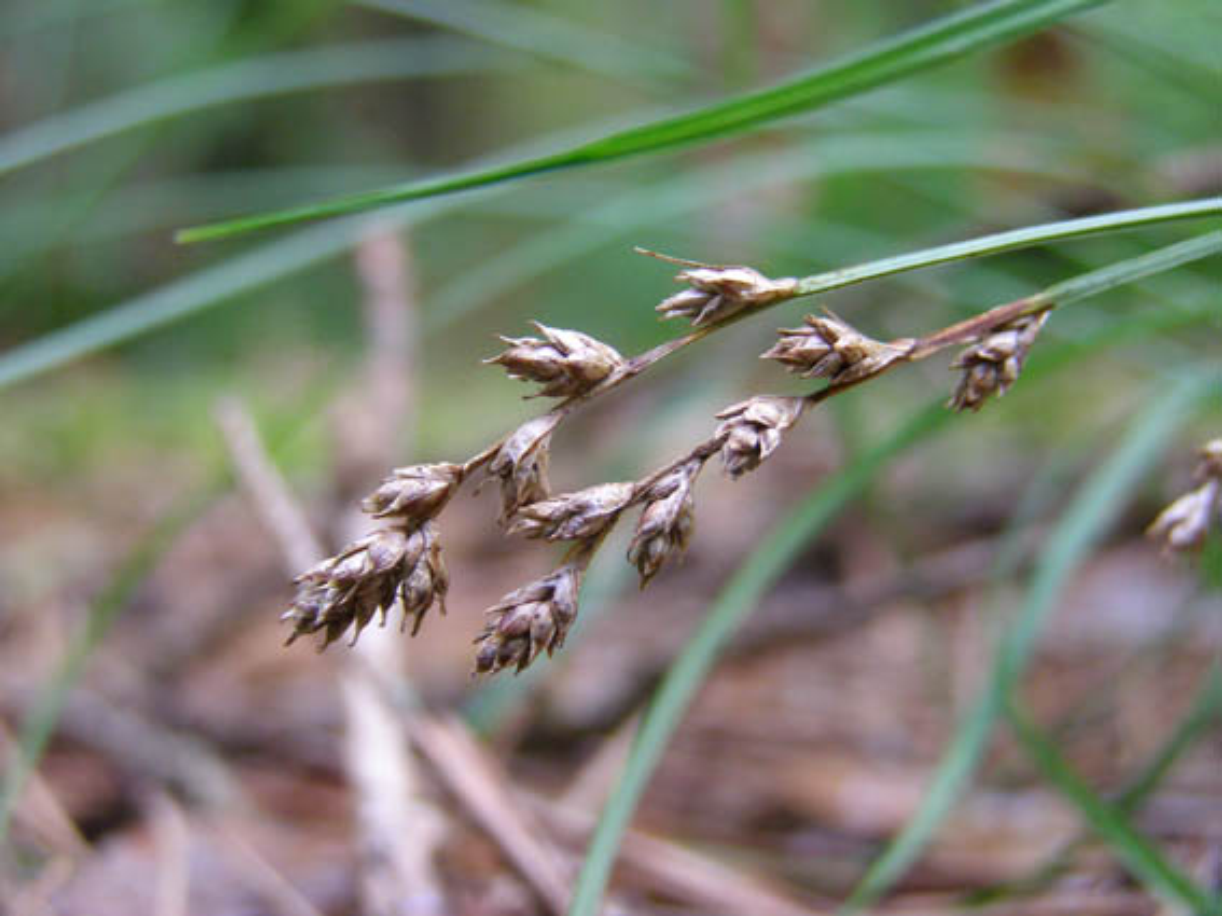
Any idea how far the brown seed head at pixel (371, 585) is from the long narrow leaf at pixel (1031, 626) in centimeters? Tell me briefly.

About 5.1 centimeters.

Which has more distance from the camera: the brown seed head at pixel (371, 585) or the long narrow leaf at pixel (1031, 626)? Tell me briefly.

The long narrow leaf is deeper.

